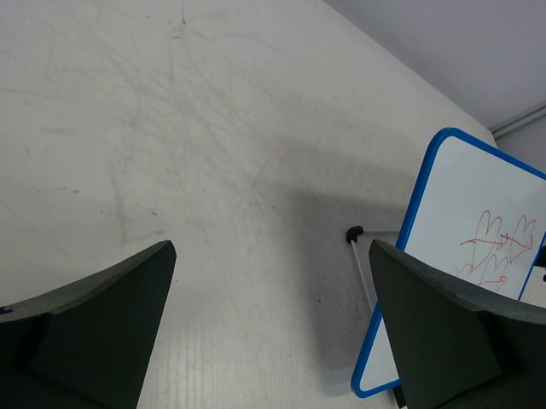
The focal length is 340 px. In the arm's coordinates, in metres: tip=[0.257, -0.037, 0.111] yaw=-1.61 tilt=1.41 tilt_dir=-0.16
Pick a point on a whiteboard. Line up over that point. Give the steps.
Whiteboard: pixel (474, 223)
Spot straight below the gripper: (182, 295)
Gap right in the image ≈ 0.205 m
Gap up in the image ≈ 0.066 m
Image right, in the arm's axes = (cos(yaw), sin(yaw)) = (cos(-1.61), sin(-1.61)) = (-0.039, -0.999)
Image up, in the arm's axes = (-sin(yaw), cos(yaw)) = (0.999, -0.039)
Move = gap right × image right + gap up × image up = 0.205 × (-0.039, -0.999) + 0.066 × (0.999, -0.039) = (0.058, -0.207) m
New position = tip + move = (0.257, -0.037) + (0.058, -0.207) = (0.315, -0.244) m
Length of the move = √(0.058² + (-0.207)²) = 0.215 m
Lined up to begin with (within 0.02 m)? 0.215 ≥ 0.02, so no
